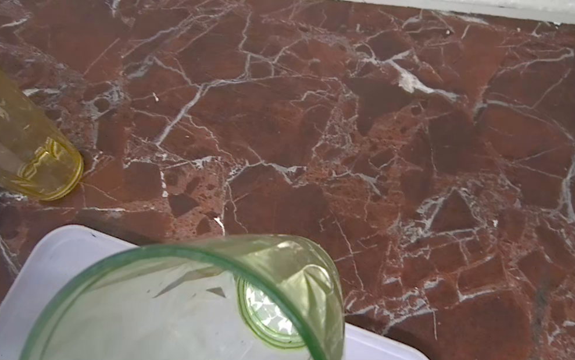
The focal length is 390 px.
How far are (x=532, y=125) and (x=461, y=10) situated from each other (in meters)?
0.158

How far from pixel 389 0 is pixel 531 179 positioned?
0.851 feet

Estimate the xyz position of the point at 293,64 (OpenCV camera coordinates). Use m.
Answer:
(0.010, -0.121, 0.451)

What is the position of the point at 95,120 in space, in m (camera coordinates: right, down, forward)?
(-0.206, -0.060, 0.458)

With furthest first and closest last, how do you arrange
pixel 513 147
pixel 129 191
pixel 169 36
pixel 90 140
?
pixel 169 36, pixel 90 140, pixel 129 191, pixel 513 147

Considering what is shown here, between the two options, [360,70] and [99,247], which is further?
[360,70]

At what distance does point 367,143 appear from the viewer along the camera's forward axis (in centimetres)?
40.0

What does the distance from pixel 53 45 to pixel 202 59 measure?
7.27 inches

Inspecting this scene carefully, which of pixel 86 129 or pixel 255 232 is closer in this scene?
pixel 255 232

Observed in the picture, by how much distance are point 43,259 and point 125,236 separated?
0.074 meters

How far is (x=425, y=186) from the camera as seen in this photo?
0.373 m

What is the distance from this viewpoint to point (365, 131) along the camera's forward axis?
1.330ft

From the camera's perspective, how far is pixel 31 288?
0.387 metres

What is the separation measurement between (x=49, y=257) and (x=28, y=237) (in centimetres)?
3.6

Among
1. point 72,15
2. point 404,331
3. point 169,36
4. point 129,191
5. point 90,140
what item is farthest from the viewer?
point 72,15

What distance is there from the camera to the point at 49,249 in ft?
1.304

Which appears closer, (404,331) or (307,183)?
(404,331)

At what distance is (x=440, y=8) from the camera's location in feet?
1.491

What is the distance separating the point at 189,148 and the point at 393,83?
0.228m

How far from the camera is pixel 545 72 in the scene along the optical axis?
0.402 metres

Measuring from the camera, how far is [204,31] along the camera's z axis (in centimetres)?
48.7

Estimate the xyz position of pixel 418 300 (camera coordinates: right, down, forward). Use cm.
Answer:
(11.7, 9.9, 33.4)

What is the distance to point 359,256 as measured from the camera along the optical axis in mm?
357
